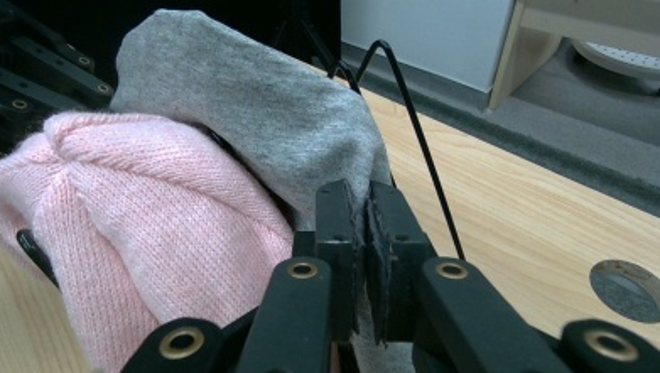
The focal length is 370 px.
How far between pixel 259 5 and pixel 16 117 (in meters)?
1.44

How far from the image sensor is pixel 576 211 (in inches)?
12.32

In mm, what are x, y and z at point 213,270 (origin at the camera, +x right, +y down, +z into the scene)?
(-34, 25, 107)

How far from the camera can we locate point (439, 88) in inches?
58.00

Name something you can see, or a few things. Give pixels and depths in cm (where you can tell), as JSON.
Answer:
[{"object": "pink hat", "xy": [137, 206], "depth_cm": 10.3}, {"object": "grey hat", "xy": [247, 95]}]

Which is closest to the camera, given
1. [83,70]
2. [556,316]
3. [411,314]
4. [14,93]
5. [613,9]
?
[411,314]

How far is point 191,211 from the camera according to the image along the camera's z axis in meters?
0.11

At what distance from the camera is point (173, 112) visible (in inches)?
5.97

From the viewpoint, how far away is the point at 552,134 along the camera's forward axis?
4.149ft

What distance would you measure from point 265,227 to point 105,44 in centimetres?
130.1

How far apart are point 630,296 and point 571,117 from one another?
1.29 metres

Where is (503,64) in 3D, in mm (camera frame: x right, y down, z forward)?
(599, -419, 1269)

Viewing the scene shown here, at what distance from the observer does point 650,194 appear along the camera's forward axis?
1051 mm

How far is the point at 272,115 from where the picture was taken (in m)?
0.12

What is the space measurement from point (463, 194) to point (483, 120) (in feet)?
3.73

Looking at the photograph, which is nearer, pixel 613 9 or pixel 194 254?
pixel 194 254

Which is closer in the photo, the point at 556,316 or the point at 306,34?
the point at 556,316

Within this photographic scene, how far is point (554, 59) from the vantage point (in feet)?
5.28
